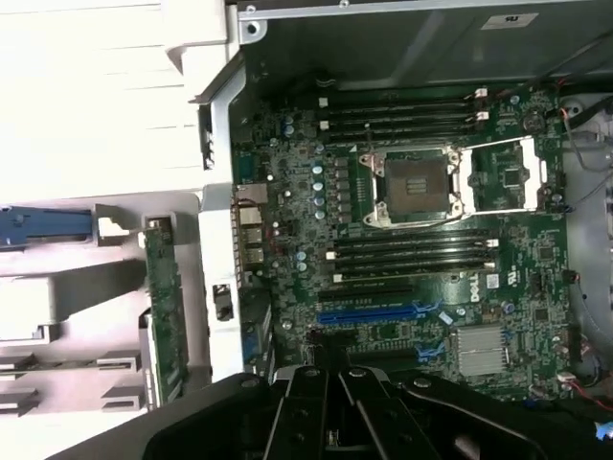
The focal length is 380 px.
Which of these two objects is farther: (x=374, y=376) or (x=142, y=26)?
(x=142, y=26)

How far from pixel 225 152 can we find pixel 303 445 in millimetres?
171

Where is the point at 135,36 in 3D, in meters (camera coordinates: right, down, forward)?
(-0.164, -0.190, 0.359)

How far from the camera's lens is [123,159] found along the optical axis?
1.190 ft

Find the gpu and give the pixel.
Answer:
(165, 306)

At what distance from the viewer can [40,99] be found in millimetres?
361

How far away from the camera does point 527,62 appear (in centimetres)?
30.8

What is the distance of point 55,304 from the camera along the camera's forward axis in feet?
0.734

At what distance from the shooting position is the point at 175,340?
320 millimetres

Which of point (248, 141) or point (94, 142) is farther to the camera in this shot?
point (94, 142)

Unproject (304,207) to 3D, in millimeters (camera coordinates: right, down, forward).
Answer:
(-1, -25, 346)

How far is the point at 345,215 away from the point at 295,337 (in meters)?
0.122

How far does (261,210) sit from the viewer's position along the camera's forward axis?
31.9cm

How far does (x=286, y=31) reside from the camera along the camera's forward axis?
0.218m

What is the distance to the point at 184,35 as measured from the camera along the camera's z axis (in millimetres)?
196

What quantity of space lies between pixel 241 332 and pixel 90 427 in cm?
27.8

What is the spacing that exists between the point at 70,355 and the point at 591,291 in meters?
0.513

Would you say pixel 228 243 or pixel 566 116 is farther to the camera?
pixel 566 116
